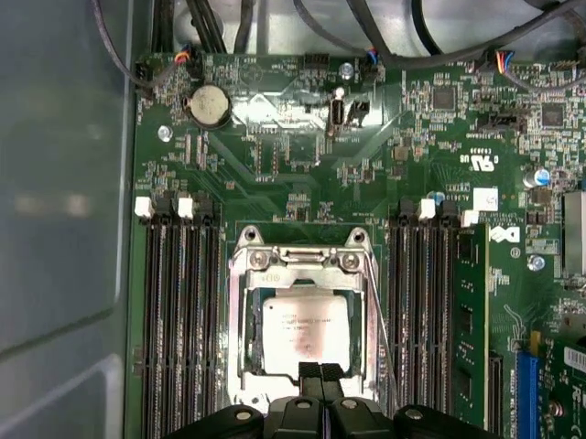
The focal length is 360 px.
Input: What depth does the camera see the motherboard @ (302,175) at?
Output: From the lens, the motherboard @ (302,175) is about 0.189 m away.
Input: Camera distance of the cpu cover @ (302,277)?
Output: In this image, the depth of the cpu cover @ (302,277) is roughly 0.180 m.
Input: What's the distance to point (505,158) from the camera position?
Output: Point (505,158) appears at a camera distance of 0.189 m.
